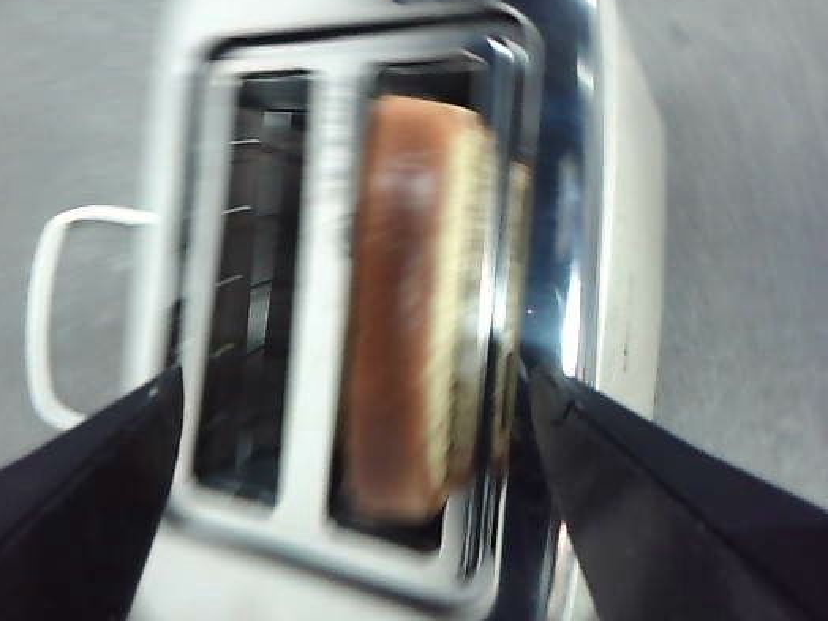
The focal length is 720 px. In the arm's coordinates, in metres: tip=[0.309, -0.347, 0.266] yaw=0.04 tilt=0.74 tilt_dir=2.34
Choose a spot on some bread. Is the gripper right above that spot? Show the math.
Bread: at (411, 321)
Where the gripper would land: (359, 387)
Offset right in the image ≈ -0.010 m (measured parallel to the ground, though from here the point appears right of the landing spot)
Offset up in the image ≈ 0.014 m
Image right, in the arm's axes = (cos(yaw), sin(yaw)) = (cos(0.04), sin(0.04)) = (0.999, 0.040)
Image up, in the arm's axes = (-sin(yaw), cos(yaw)) = (-0.040, 0.999)
Move = offset right × image right + offset up × image up = -0.010 × (0.999, 0.040) + 0.014 × (-0.040, 0.999) = (-0.011, 0.014) m
New position = tip + move = (0.309, -0.347) + (-0.011, 0.014) = (0.298, -0.333) m
Length of the move = √((-0.011)² + 0.014²) = 0.018 m
Lined up (within 0.02 m)? 0.018 < 0.02, so yes
